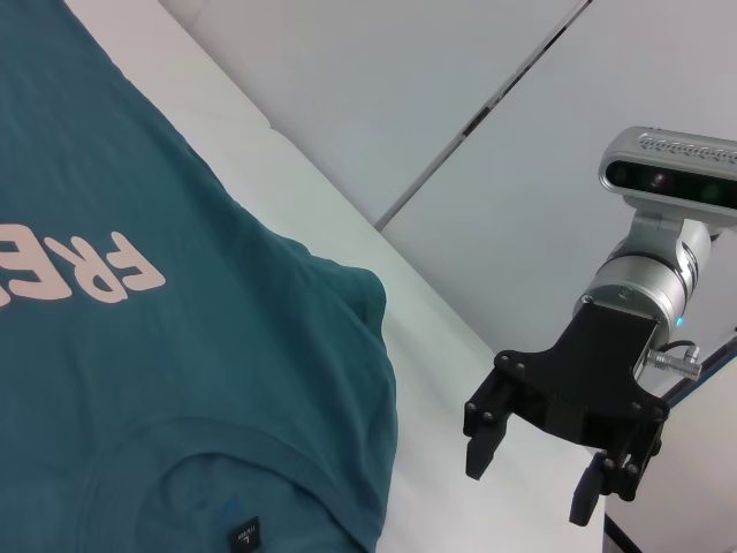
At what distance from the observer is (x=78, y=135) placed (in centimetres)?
50.1

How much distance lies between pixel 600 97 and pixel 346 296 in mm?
402

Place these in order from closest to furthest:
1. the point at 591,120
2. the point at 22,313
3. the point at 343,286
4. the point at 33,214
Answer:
1. the point at 22,313
2. the point at 33,214
3. the point at 343,286
4. the point at 591,120

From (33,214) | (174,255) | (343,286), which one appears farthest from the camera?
(343,286)

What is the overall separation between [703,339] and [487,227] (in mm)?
266

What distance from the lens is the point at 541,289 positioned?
823 mm

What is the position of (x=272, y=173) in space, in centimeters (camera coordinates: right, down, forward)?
(-9.5, -11.6, 75.3)

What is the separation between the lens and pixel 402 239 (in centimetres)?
87.0

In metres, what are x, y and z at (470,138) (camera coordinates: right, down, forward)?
(0.128, -0.166, 0.820)

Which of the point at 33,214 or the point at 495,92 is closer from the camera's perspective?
the point at 33,214

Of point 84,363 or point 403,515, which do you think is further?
point 403,515

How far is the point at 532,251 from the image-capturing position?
81.9 cm

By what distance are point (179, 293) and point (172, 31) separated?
556 mm

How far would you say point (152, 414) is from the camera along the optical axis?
342 millimetres

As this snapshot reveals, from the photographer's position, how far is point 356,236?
0.796 m

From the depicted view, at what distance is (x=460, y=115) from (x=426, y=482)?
18.65 inches

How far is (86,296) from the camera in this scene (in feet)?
1.231

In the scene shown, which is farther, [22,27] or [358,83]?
[358,83]

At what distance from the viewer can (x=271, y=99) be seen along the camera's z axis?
35.54 inches

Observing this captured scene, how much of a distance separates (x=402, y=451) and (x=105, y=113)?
0.347m

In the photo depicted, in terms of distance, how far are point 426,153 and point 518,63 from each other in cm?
14.3

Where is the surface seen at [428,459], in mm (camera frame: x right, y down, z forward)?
(50, 131, 516)

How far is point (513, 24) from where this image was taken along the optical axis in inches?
30.80
